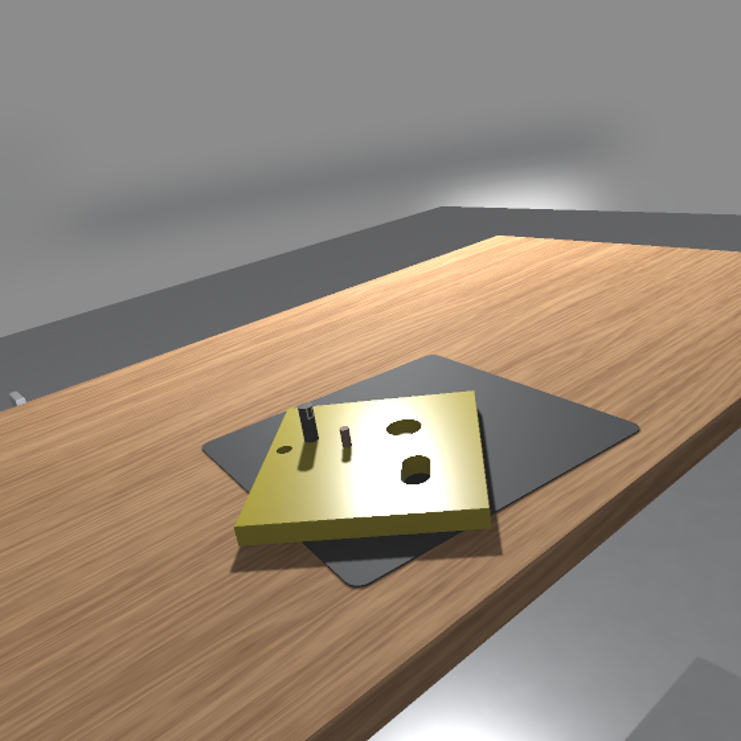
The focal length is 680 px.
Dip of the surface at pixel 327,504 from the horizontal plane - 0 degrees
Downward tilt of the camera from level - 22 degrees
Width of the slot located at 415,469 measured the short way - 0.9 inches
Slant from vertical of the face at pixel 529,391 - 87 degrees
